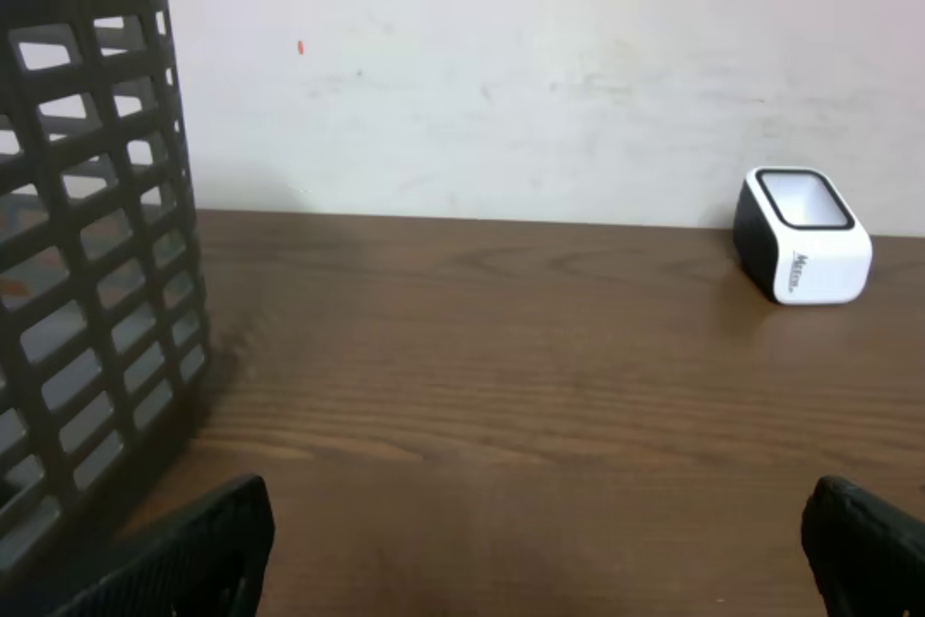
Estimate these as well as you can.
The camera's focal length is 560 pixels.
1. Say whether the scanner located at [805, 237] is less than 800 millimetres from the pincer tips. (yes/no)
Yes
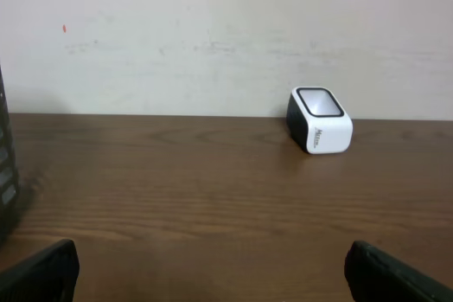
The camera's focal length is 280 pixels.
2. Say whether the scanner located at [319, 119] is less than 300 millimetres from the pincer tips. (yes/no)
No
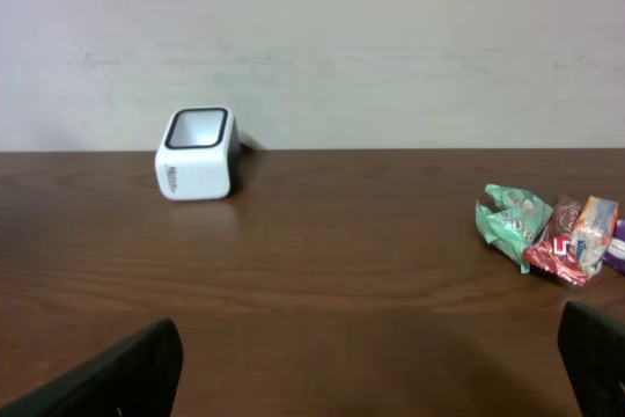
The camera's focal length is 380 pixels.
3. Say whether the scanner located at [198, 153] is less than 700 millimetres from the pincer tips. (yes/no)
Yes
